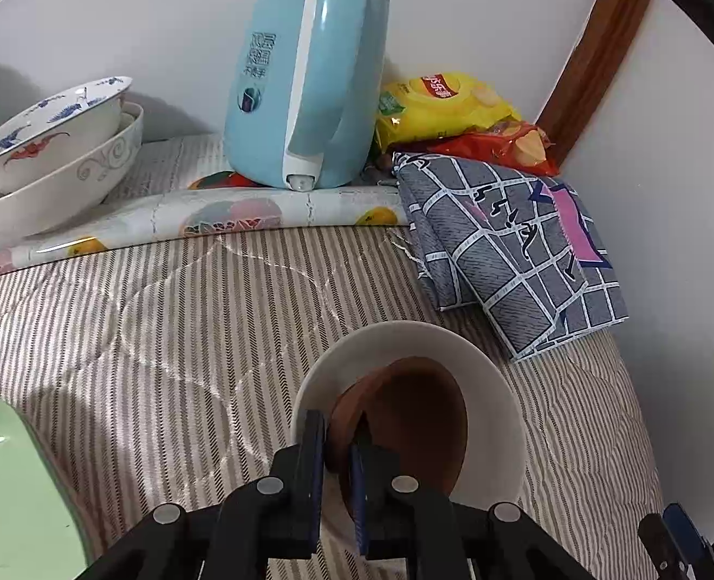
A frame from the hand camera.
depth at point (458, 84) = 33 cm.
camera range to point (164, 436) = 15 cm.
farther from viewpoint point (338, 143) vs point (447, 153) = Point (447, 153).
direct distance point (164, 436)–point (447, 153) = 38 cm.
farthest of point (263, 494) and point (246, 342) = Point (246, 342).
